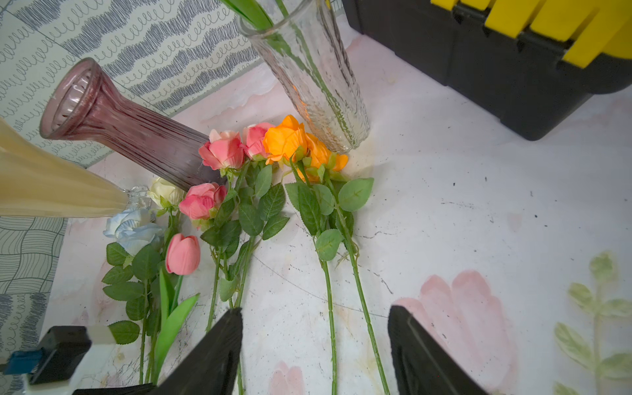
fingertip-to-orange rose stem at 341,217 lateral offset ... Right: 0.031 metres
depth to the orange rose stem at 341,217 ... 0.263 metres
